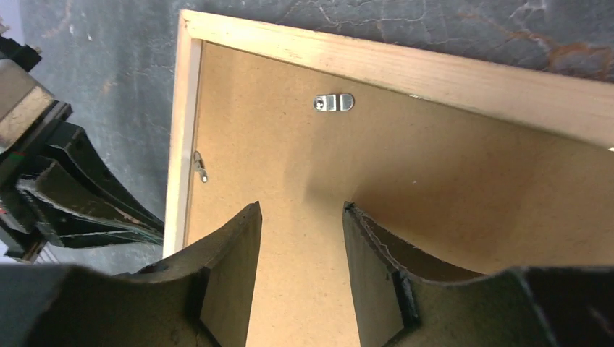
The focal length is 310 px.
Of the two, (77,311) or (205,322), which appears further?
(205,322)

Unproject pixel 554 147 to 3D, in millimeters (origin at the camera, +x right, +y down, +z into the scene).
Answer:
(82, -9, 102)

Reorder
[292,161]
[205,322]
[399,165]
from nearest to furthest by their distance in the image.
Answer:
[205,322], [399,165], [292,161]

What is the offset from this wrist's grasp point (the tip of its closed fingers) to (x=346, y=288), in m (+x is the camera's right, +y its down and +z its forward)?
(0.023, 0.043, 0.015)

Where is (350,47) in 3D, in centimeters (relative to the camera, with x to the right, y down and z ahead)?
(1.9, -5.2, 12.8)

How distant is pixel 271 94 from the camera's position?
0.564 feet

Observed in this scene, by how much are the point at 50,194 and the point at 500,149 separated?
0.762ft

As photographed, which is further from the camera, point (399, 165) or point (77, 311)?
point (399, 165)

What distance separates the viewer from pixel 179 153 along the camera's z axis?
0.217 m

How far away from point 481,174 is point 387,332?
77 millimetres

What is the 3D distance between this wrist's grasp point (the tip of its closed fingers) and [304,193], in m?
0.021

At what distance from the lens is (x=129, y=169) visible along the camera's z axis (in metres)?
0.313

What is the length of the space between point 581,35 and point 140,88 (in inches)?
11.59

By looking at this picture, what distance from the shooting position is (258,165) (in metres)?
0.187

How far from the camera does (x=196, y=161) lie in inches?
8.74

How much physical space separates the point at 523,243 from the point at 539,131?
0.041 meters

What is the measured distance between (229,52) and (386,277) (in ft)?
0.535

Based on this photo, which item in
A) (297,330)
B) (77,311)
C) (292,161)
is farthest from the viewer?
(297,330)

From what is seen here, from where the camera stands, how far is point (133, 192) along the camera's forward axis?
12.41 inches

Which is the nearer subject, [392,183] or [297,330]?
[392,183]

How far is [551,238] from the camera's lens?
10.8 centimetres

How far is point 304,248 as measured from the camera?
0.579 ft

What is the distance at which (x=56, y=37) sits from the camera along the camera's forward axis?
1.222 ft

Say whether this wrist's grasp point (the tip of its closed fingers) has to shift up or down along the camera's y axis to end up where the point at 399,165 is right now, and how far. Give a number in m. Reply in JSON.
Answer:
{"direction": "up", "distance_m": 0.021}

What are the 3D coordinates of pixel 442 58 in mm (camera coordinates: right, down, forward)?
(48, -41, 109)

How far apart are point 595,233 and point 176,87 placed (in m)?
0.222

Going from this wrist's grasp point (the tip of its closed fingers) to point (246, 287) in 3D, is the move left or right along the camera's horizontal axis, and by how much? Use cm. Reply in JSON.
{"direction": "left", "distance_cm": 1.8}
